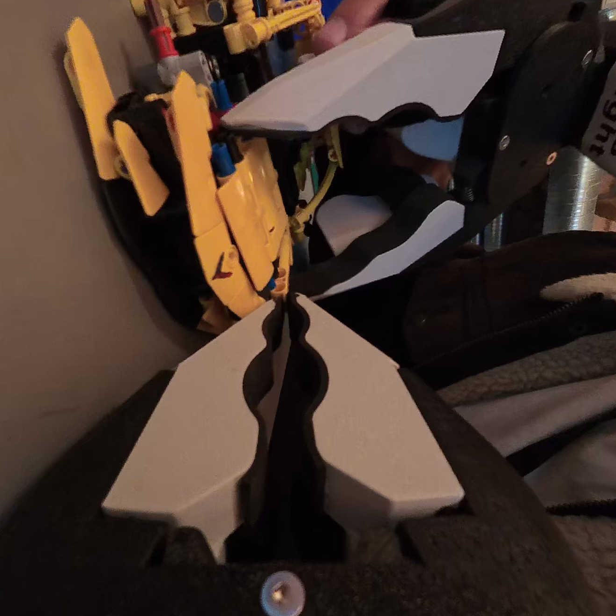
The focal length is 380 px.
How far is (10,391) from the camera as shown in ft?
0.235

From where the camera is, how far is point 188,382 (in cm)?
8.9

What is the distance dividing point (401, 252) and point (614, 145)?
95 mm

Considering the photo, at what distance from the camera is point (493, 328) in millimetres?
273

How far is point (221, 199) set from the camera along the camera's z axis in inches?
4.48

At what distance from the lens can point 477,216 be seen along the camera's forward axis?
19.5cm

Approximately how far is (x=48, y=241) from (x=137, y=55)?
97 millimetres

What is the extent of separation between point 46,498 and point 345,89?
0.130m

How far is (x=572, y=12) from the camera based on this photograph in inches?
6.18

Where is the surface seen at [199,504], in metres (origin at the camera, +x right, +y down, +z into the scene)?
(-0.019, 0.034, 0.061)

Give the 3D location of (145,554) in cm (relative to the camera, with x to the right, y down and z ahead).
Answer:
(-2.5, 3.8, 5.4)

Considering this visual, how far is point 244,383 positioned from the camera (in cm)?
8.9

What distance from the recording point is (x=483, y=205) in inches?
7.55

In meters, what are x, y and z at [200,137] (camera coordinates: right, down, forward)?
(-0.030, -0.045, 0.104)

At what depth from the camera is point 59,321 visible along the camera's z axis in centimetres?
8.7
